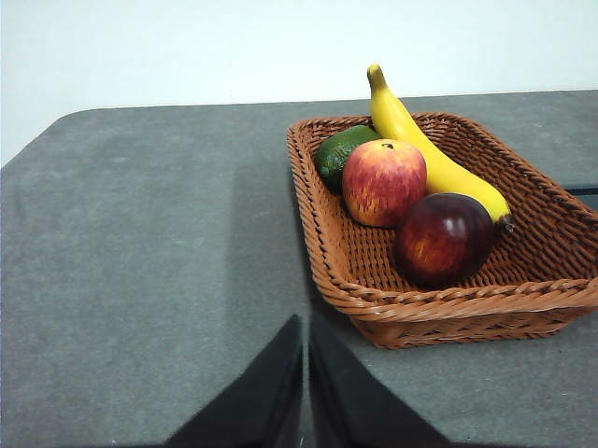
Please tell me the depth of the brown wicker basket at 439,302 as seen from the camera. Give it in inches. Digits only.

8.4

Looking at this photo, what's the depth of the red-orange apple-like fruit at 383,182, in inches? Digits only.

13.0

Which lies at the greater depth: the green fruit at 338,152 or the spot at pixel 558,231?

green fruit at 338,152

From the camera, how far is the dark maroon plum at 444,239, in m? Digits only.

0.272

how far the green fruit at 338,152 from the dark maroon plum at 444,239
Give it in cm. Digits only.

15.4

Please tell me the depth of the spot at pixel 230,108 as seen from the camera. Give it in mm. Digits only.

688

